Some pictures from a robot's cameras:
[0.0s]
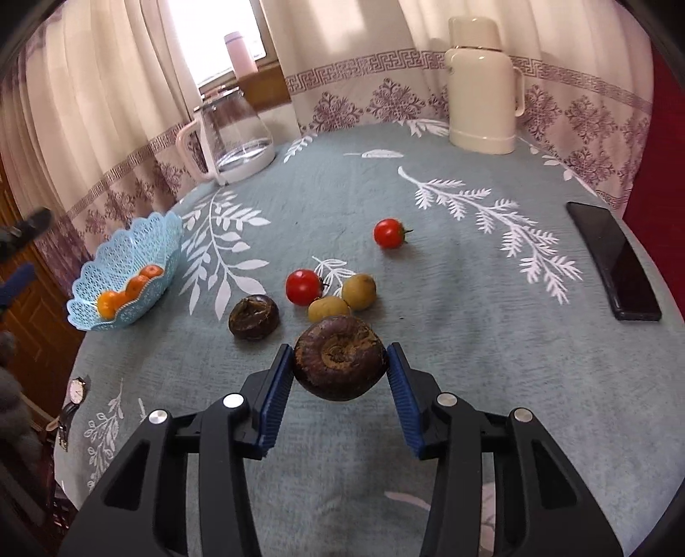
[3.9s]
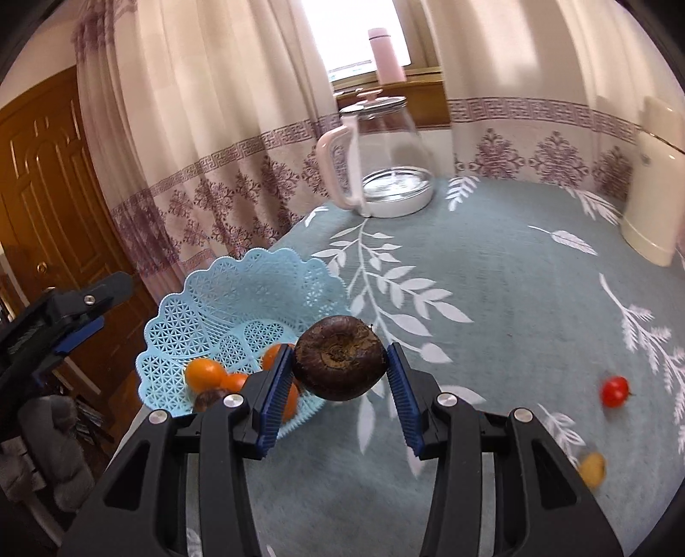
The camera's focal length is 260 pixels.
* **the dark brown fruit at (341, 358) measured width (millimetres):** 40
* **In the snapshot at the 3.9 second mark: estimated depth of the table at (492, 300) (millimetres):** 234
